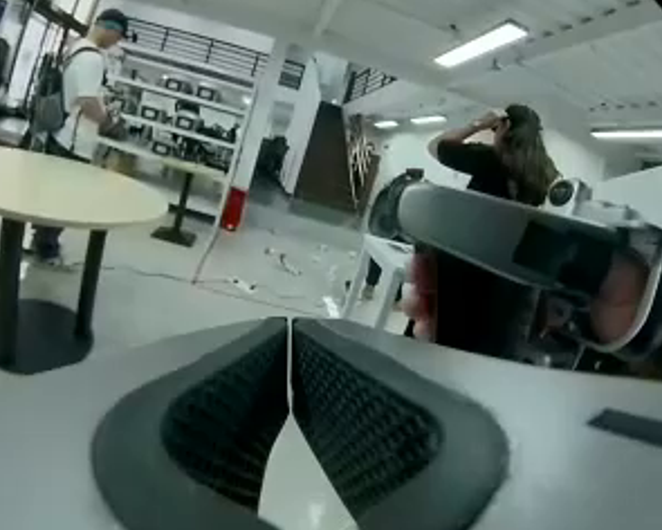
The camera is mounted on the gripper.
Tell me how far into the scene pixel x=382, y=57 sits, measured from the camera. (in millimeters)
Approximately 4136 millimeters.
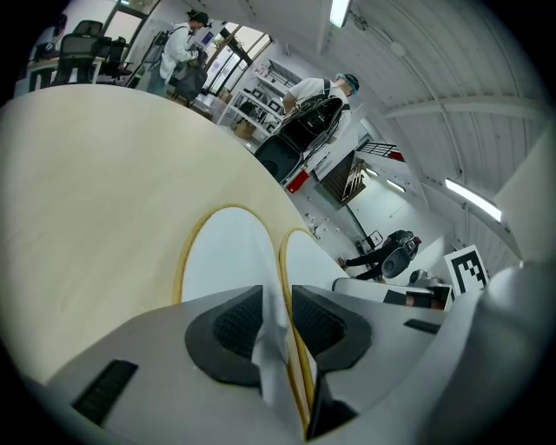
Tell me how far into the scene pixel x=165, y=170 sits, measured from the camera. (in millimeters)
Approximately 160 millimeters.
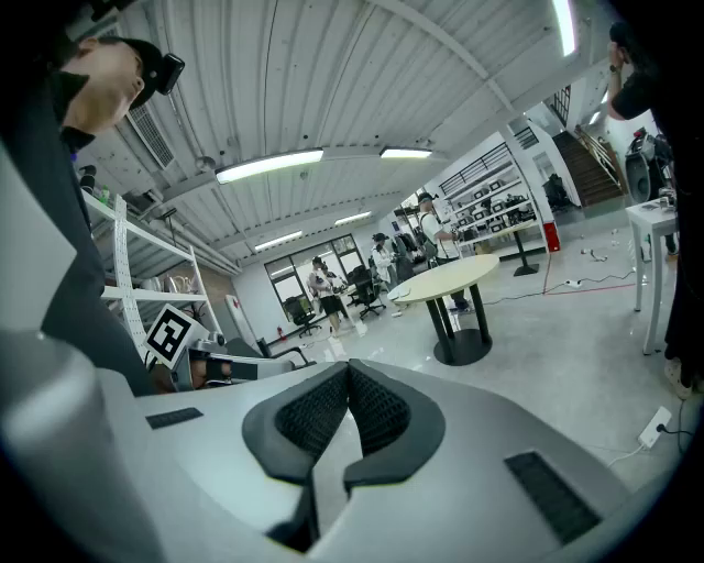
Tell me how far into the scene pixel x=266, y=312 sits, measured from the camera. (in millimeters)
Approximately 4810 millimeters.
